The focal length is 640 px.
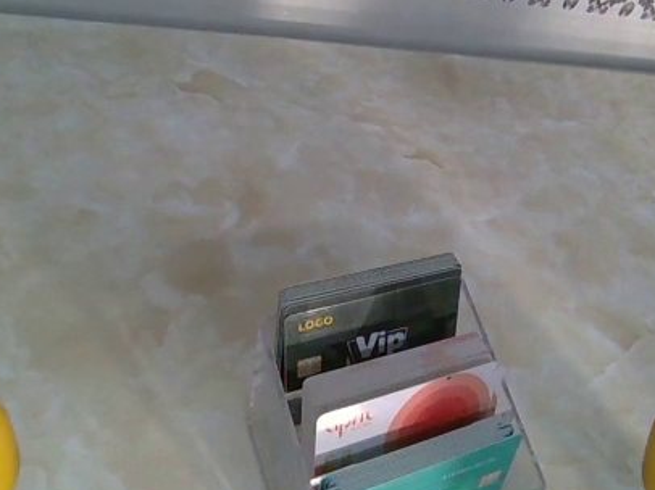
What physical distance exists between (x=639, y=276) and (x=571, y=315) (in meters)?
0.07

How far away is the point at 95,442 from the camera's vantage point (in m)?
0.28

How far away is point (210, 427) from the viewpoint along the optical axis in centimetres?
29.9

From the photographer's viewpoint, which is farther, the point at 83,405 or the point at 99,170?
the point at 99,170

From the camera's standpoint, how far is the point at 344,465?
0.26m

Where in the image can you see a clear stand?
(276,461)

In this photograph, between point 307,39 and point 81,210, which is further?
point 307,39

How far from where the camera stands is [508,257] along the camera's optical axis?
0.41 m

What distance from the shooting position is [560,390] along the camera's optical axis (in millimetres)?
359

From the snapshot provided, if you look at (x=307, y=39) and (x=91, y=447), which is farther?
(x=307, y=39)

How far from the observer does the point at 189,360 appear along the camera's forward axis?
31.5 cm

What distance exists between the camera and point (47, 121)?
0.37m

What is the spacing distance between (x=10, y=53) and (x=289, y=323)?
280 millimetres

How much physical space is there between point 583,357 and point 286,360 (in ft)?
0.67

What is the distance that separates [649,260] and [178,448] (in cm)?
33.2

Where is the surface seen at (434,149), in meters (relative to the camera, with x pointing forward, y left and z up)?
(0.444, -0.075, 0.068)

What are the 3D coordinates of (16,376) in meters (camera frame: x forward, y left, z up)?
(0.290, 0.141, -0.060)

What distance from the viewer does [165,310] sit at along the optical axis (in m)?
0.33
